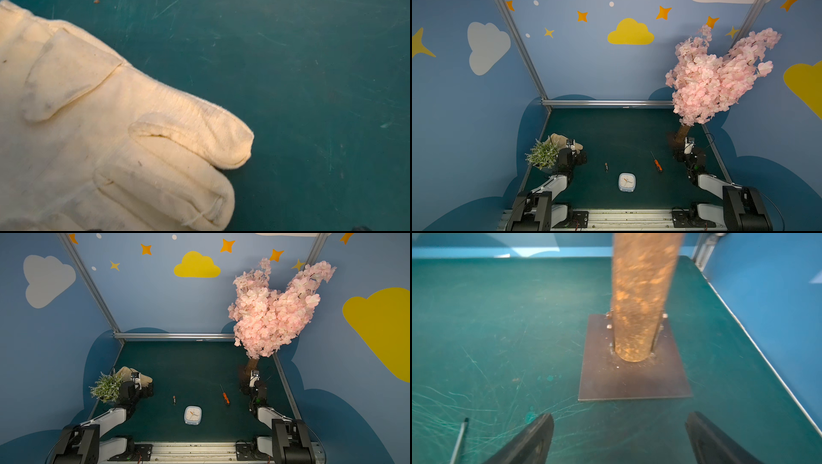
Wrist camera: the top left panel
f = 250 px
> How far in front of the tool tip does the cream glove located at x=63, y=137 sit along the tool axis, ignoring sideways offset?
3 inches
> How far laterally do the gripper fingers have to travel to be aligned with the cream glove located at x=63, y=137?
left by 4 inches
